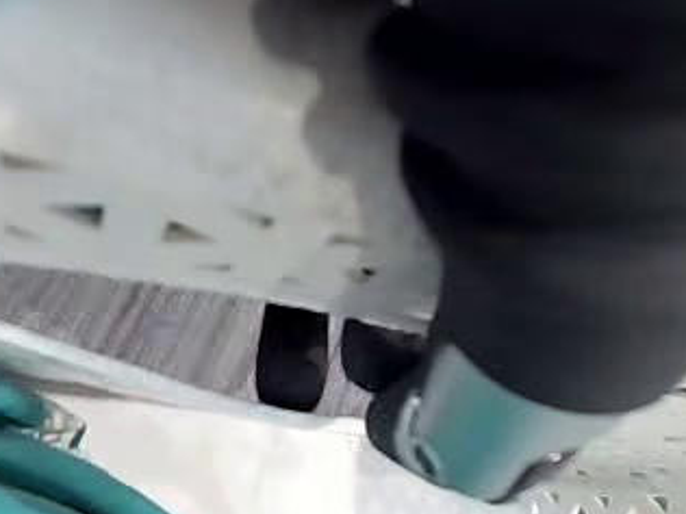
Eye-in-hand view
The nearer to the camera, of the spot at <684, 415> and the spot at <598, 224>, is the spot at <598, 224>.
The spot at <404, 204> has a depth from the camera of 6.3 cm.
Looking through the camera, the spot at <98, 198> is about 6.5 cm away.
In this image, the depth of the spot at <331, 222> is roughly 6.7 cm.
